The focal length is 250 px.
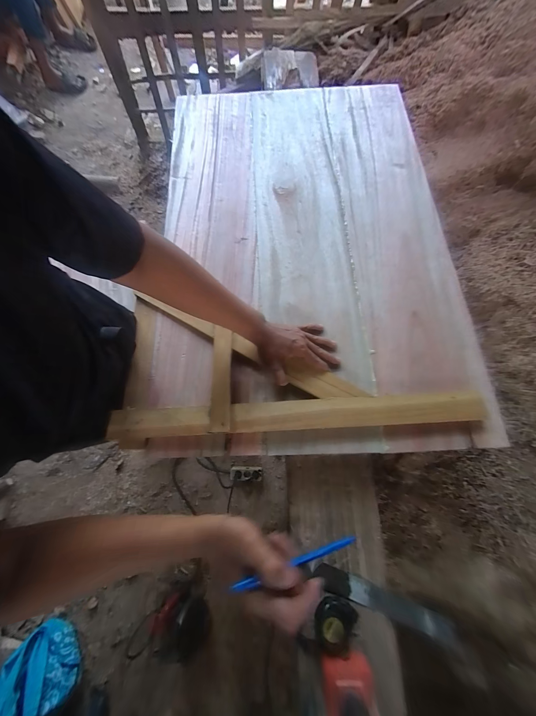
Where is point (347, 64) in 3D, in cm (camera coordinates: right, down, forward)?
(33.8, -124.8, 106.1)

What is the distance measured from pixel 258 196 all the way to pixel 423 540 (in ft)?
3.197

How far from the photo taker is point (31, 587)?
0.889 ft

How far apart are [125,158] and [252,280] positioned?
199.7cm

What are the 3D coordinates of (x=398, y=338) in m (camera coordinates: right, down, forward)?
(0.286, -0.042, 0.548)

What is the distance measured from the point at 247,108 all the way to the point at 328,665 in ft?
4.424

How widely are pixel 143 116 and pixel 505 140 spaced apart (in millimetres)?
2051

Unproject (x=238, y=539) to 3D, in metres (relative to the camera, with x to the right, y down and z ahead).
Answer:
(-0.033, 0.204, 0.281)

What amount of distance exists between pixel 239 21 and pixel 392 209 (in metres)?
1.746

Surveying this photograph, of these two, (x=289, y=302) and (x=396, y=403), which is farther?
(x=289, y=302)

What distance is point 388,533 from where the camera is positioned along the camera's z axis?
61.7 centimetres

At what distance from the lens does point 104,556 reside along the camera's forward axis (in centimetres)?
29.8

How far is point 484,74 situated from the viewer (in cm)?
74.9

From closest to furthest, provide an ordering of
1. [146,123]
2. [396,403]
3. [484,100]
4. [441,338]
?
1. [396,403]
2. [441,338]
3. [484,100]
4. [146,123]

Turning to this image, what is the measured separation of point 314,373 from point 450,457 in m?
0.425

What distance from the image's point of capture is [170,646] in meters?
0.997

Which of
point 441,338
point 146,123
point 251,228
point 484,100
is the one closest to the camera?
point 441,338

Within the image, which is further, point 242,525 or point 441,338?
point 441,338

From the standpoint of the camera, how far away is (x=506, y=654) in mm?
569

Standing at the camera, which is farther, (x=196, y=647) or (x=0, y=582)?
(x=196, y=647)

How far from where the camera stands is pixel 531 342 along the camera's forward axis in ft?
1.966

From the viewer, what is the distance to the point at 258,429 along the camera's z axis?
48.1cm

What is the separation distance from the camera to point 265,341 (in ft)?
1.600
